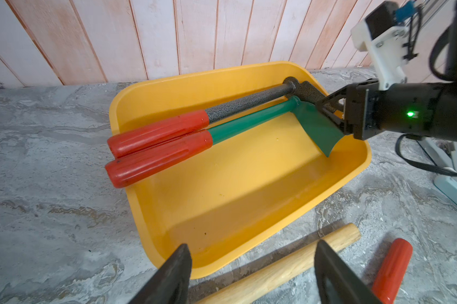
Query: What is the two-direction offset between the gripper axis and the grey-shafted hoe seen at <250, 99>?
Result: Go 0.3 cm to the left and 1.6 cm up.
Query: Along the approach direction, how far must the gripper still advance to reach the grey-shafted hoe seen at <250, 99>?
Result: 24.1 cm from the fingertips.
